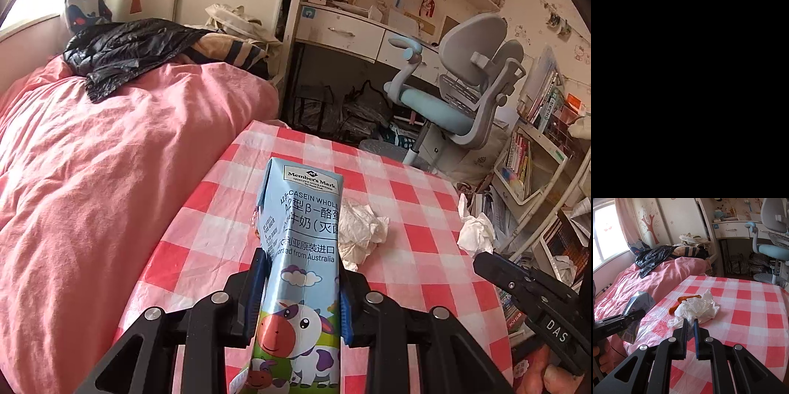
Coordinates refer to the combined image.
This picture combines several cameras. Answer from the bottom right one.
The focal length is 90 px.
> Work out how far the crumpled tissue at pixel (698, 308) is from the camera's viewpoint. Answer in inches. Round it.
6 in.
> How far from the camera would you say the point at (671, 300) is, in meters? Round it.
0.40 m.
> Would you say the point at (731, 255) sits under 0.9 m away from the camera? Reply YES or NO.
NO.
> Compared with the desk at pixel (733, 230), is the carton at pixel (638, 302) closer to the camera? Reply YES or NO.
YES.
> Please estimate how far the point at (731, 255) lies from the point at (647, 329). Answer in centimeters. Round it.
161 cm.
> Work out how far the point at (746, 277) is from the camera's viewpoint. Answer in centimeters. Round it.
117 cm.
